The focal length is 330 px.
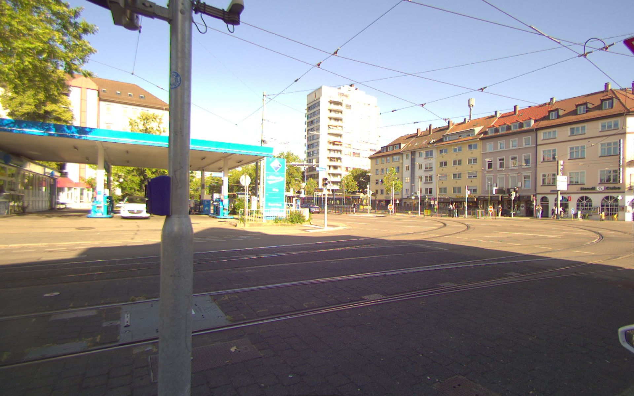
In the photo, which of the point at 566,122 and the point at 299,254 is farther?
the point at 566,122

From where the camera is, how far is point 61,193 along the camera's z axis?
46.0 m

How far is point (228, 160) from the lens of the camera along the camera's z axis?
95.0ft

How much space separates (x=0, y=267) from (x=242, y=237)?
721cm

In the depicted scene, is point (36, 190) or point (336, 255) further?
point (36, 190)

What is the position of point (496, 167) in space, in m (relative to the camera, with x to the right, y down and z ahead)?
(32.98, -5.98, 60.63)

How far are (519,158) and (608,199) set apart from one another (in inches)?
552

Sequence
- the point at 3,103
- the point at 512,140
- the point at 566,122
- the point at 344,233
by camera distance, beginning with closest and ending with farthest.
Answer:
the point at 344,233
the point at 3,103
the point at 566,122
the point at 512,140

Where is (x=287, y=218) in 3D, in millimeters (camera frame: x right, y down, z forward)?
(-1925, 1062, 19355)

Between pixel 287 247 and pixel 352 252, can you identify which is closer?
pixel 352 252

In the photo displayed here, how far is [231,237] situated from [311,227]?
5.95 m

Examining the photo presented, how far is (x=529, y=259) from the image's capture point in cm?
804

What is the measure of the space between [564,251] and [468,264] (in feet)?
14.6

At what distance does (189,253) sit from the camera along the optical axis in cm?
806

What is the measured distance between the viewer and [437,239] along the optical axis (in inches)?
478

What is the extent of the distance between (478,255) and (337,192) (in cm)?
6000

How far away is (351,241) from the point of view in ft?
36.3

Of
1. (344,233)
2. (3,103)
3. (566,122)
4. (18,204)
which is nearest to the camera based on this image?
(344,233)

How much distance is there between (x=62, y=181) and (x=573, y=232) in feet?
183

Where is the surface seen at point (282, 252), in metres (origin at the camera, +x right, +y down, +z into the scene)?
(-0.96, 1.29, 8.39)

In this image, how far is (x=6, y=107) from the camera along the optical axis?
4762 centimetres

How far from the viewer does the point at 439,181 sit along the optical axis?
71429 mm

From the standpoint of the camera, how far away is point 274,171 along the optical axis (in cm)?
1988
